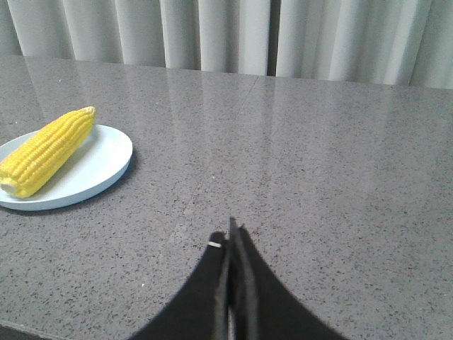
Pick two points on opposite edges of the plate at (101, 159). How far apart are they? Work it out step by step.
True span ≈ 15.9 cm
Opposite edges: (22, 210), (128, 137)
Span in the image = √((128 - 22)² + (210 - 137)²) = 129 px
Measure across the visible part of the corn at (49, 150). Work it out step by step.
True span ≈ 4.9 cm
Opposite edges: (36, 134), (62, 165)
Span in the image = √((62 - 36)² + (165 - 134)²) = 40 px
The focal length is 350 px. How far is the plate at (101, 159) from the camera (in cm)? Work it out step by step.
Distance from the camera = focal length × true span / span in the image = 350 × 15.9 / 129 = 43.1 cm
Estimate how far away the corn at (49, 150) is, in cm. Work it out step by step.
Distance from the camera = focal length × true span / span in the image = 350 × 4.9 / 40 = 42.9 cm
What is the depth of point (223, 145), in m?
0.512
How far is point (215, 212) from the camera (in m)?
0.385
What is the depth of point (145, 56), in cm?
84.5
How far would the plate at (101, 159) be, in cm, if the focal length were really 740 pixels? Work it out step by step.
Distance from the camera = focal length × true span / span in the image = 740 × 15.9 / 129 = 91.2 cm
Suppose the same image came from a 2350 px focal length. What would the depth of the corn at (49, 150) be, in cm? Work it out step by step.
Distance from the camera = focal length × true span / span in the image = 2350 × 4.9 / 40 = 287.9 cm
